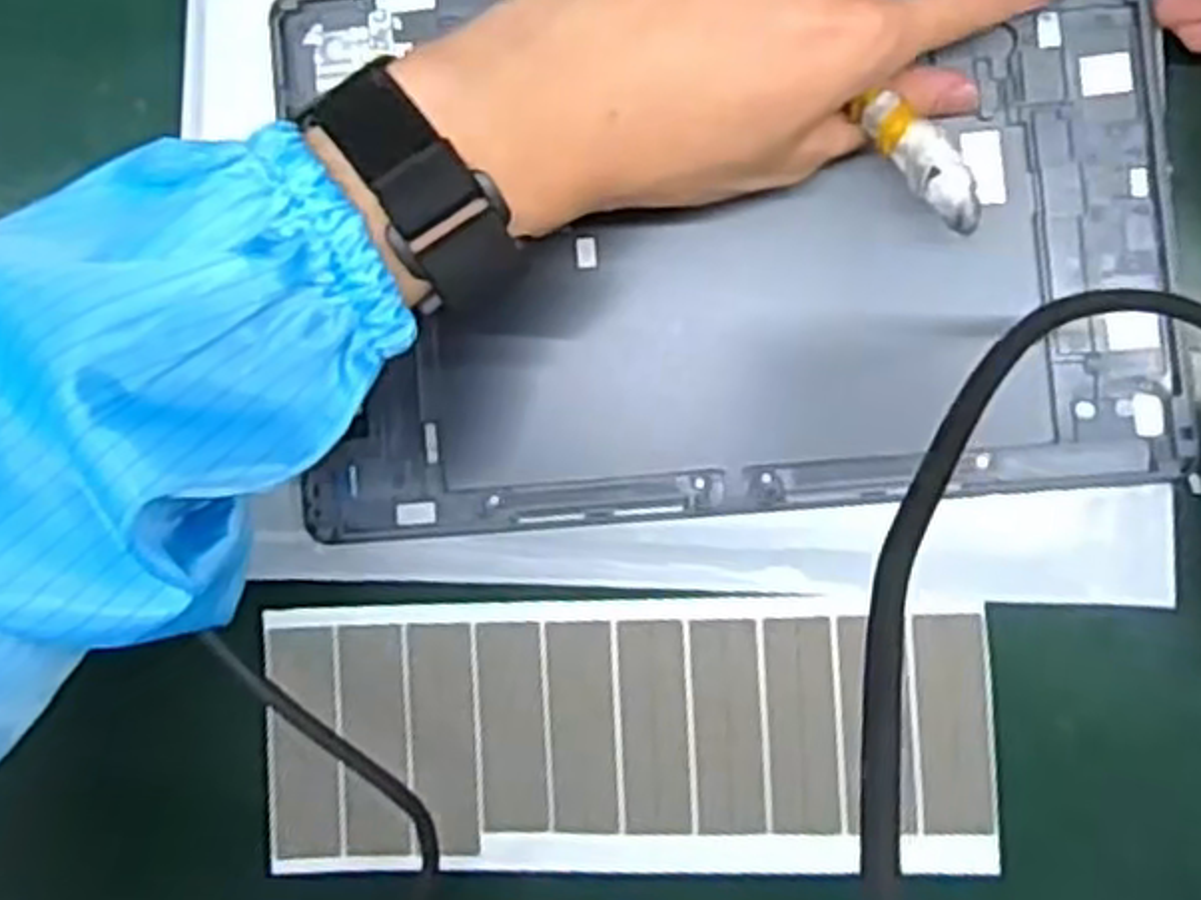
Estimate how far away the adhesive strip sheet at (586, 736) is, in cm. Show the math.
Edges: (267, 736), (991, 736)
Real size ≈ 21.7 cm
Size in the image = 991 - 267 = 724 px
Focal length ≈ 1260 px
Distance from the camera = focal length · real size / size in the image = 1260 · 21.7 / 724 = 37.8 cm
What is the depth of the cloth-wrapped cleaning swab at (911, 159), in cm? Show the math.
Edges: (860, 97), (977, 227)
Real size ≈ 4.5 cm
Size in the image = √((977 - 860)² + (227 - 97)²) = 175 px
Distance from the camera = focal length · real size / size in the image = 1260 · 4.5 / 175 = 32.4 cm
